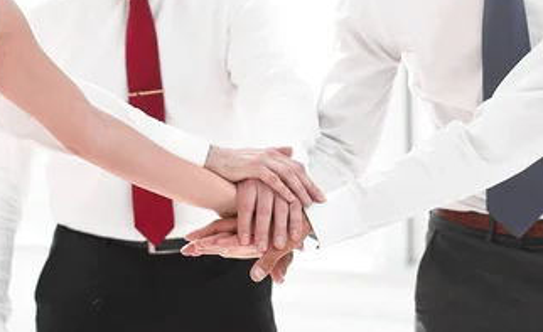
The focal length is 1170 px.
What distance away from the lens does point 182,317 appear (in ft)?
8.29

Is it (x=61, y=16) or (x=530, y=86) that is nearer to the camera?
(x=530, y=86)

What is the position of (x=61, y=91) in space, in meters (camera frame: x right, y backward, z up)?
(-0.38, -2.09, 0.13)

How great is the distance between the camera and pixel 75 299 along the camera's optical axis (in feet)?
8.40

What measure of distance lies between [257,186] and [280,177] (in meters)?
0.07

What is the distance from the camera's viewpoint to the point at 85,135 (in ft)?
7.01

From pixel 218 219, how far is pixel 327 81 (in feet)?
1.90

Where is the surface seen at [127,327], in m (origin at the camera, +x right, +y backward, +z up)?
(-0.31, -2.52, -0.35)

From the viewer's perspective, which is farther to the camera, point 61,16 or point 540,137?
point 61,16

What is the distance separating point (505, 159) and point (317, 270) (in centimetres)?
288

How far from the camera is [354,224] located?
2.51 metres

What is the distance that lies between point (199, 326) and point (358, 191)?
446 mm

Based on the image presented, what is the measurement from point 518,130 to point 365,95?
592 millimetres

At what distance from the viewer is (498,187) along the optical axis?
2504mm

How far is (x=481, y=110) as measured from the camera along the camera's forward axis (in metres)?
2.39

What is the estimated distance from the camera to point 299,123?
8.86 feet

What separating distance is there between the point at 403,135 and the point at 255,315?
2472mm

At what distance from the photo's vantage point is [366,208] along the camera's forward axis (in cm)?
250

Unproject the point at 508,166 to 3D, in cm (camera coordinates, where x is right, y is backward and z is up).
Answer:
(48, -237, 0)

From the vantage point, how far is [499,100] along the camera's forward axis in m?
2.34
